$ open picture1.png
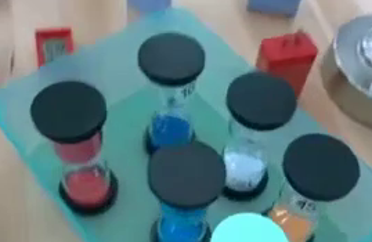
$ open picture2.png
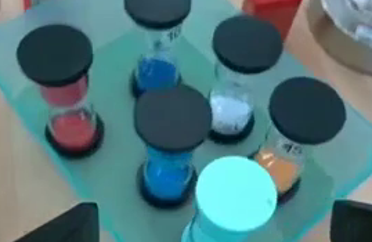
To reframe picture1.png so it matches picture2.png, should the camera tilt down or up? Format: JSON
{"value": "down"}

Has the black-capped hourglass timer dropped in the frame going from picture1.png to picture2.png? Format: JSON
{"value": "no"}

